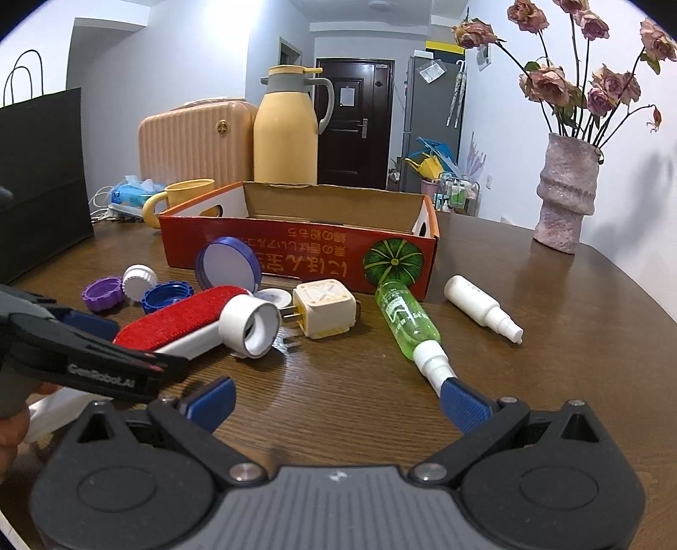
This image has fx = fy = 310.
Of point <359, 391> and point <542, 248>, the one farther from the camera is point <542, 248>.
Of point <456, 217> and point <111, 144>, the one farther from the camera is point <111, 144>.
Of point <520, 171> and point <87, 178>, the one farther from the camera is point <87, 178>.
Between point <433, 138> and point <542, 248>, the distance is 2.6 m.
